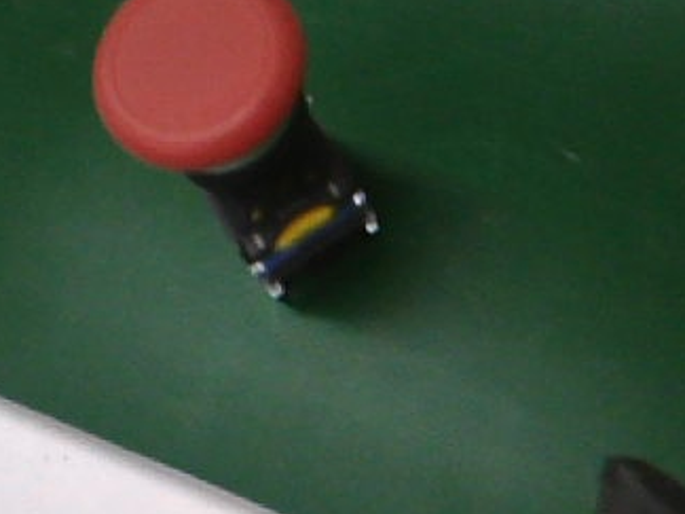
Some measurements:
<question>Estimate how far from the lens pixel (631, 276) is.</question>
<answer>8.9 in</answer>
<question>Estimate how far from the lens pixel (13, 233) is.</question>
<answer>10.1 in</answer>
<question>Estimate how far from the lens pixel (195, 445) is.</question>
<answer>9.1 in</answer>
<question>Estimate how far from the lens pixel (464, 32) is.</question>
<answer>9.9 in</answer>
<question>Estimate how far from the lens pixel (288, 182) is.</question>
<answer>8.3 in</answer>
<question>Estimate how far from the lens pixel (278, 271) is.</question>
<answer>8.6 in</answer>
